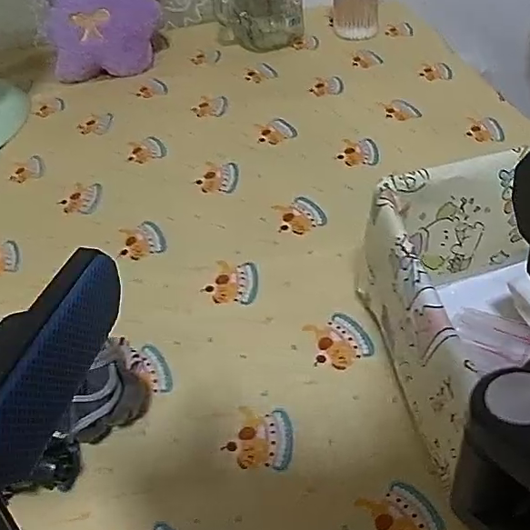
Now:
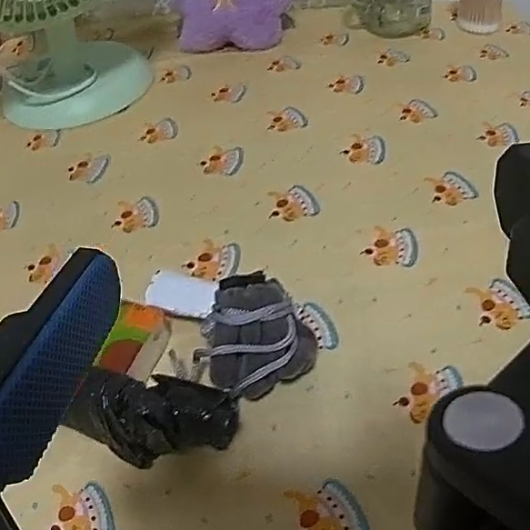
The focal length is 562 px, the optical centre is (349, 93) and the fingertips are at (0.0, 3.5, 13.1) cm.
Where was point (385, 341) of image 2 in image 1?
[219, 383]
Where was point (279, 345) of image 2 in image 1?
[100, 394]
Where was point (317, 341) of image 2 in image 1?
[151, 385]
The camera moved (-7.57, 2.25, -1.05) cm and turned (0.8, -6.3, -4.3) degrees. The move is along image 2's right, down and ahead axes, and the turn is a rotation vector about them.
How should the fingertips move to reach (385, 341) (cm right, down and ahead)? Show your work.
Same point in image 1: (219, 383)
Lens distortion: too large to triangulate
Estimated depth ≈ 29.6 cm
Right of the camera ≈ 2.1 cm
Down from the camera ≈ 14.1 cm
From the fingertips = (right, down, depth) - fingertips = (2.1, 14.1, 29.6) - (0.0, 3.5, 13.1) = (2.1, 10.6, 16.5) cm
Is that point where the fingertips would close? no
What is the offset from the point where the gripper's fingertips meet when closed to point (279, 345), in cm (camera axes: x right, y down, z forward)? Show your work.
Same point in image 1: (100, 394)
Lens distortion: too large to triangulate
Estimated depth ≈ 25.3 cm
Right of the camera ≈ -3.4 cm
Down from the camera ≈ 12.3 cm
From the fingertips = (right, down, depth) - fingertips = (-3.4, 12.3, 25.3) - (0.0, 3.5, 13.1) = (-3.4, 8.8, 12.2) cm
Is that point where the fingertips would close? no
